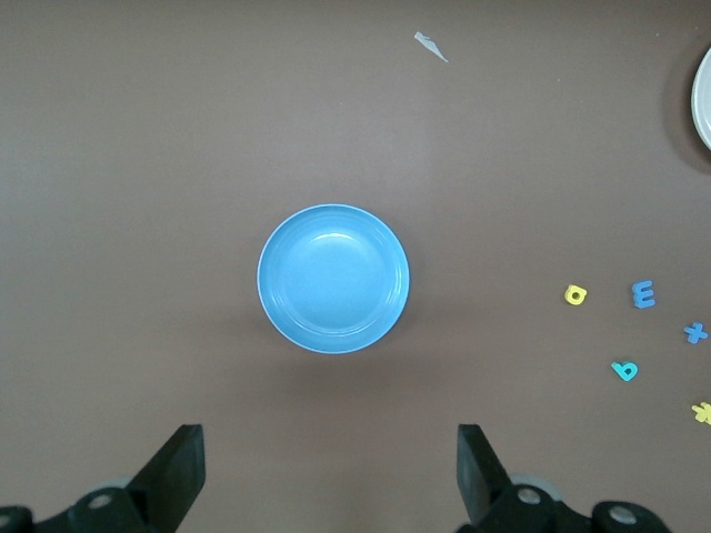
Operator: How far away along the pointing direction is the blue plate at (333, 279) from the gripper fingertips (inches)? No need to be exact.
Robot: 17 in ahead.
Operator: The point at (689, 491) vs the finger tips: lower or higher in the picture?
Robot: In the picture, the point at (689, 491) appears lower than the finger tips.
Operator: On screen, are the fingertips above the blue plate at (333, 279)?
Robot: No.
